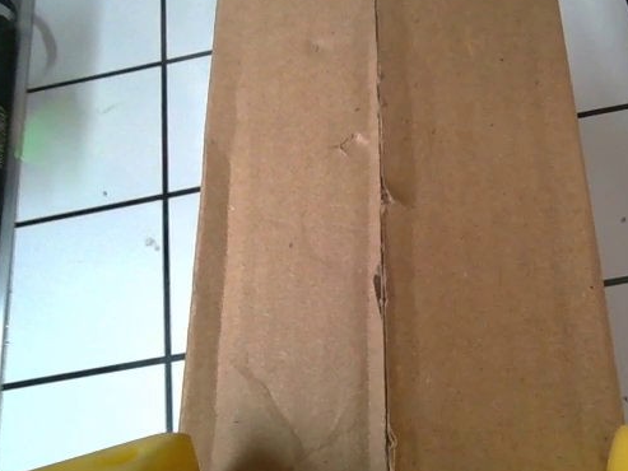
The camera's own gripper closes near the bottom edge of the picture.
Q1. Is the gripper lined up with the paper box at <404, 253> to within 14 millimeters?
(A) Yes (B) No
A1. B

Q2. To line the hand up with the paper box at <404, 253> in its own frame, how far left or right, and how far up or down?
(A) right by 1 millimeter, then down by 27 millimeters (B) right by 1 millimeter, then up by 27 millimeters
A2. B

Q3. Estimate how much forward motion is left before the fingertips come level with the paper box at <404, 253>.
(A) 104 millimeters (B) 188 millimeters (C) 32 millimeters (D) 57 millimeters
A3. C

